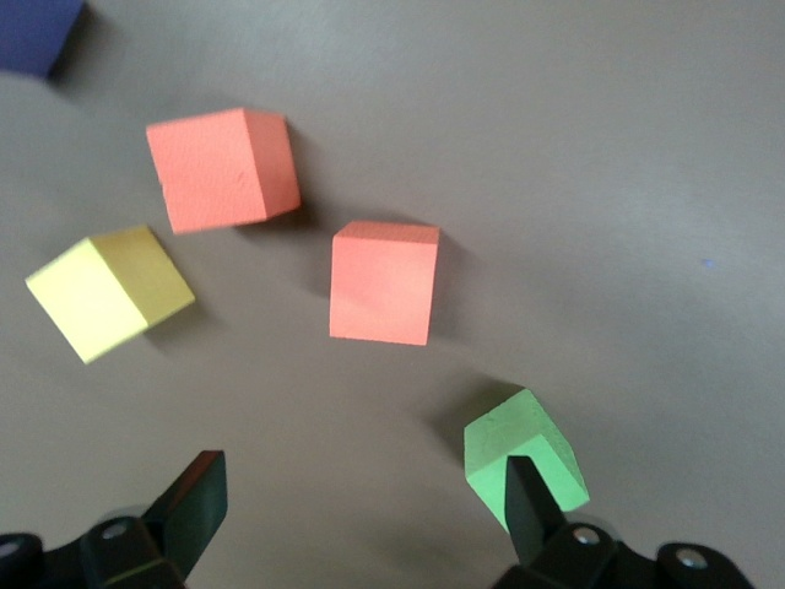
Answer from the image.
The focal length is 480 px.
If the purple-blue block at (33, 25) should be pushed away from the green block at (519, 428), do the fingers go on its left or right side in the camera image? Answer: Right.
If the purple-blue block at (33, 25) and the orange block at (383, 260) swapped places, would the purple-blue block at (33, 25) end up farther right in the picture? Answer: Yes.
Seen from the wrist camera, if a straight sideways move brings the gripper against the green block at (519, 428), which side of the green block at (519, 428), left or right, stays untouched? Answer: Right.
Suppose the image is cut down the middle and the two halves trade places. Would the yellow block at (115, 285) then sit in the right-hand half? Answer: Yes.
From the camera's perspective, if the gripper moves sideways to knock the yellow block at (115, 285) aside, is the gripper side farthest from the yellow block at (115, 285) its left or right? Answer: Right.
